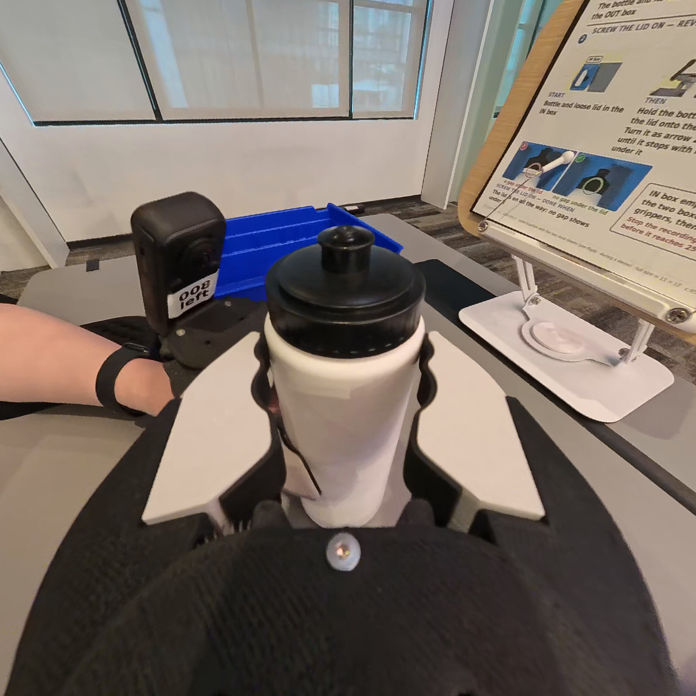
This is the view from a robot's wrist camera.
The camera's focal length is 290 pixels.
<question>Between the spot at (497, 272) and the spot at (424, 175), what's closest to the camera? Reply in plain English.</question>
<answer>That's the spot at (497, 272).</answer>
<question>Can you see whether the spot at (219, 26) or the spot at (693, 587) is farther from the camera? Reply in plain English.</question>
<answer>My answer is the spot at (219, 26).</answer>
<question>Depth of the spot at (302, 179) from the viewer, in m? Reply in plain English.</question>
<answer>2.72 meters or so.</answer>
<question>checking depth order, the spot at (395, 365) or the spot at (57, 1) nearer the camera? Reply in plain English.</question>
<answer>The spot at (395, 365) is closest.</answer>
